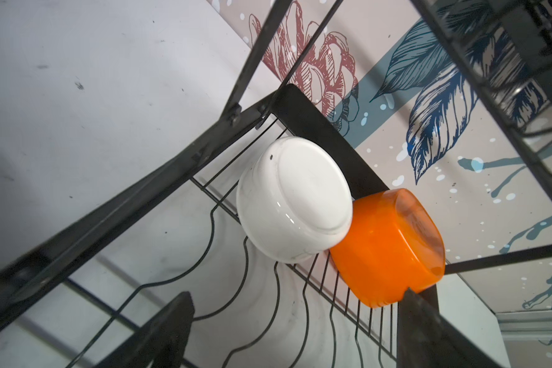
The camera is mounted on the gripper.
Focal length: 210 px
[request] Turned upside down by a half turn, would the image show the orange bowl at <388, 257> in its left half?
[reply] yes
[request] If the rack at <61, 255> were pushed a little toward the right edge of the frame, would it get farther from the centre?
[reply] no
